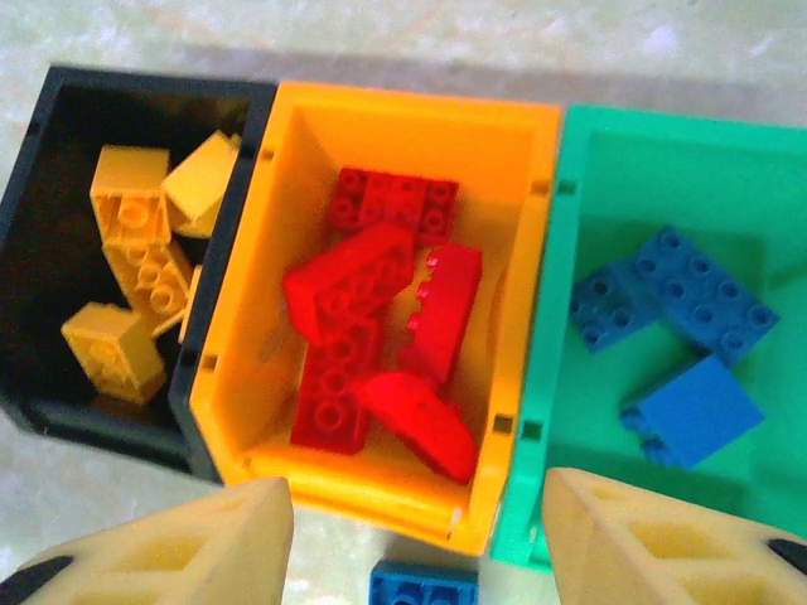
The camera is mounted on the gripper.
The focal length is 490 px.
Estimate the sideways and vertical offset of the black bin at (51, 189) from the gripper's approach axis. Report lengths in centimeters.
The alignment correction needed for the black bin at (51, 189) in the gripper's own frame is 17.5 centimeters to the left and 2.3 centimeters up.
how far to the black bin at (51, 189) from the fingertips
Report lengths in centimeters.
Roughly 24.4 centimeters.
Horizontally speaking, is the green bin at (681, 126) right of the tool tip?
Yep
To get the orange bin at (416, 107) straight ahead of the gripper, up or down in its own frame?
Shift up.
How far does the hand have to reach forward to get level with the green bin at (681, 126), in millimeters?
Approx. 121 millimeters.
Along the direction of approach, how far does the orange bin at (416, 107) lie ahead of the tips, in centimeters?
Roughly 14.4 centimeters ahead of the tips.
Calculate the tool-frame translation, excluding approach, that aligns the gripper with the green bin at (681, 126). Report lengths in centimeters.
Move 9.9 centimeters to the right and 5.6 centimeters up.
